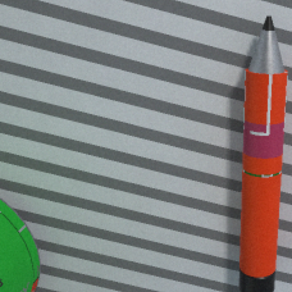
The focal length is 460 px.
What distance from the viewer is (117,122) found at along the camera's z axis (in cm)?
18.7

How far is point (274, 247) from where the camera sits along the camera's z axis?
0.176m

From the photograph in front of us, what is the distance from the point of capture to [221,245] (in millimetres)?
194

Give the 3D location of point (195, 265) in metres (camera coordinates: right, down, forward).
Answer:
(0.022, 0.053, 0.201)

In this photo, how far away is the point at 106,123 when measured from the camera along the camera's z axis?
0.188 meters

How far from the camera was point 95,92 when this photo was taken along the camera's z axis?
7.27 inches

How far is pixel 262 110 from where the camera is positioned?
0.512ft

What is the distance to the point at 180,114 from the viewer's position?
18.0cm

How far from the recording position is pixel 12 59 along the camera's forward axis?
188 millimetres

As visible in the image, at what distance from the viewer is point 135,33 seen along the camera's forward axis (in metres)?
0.173
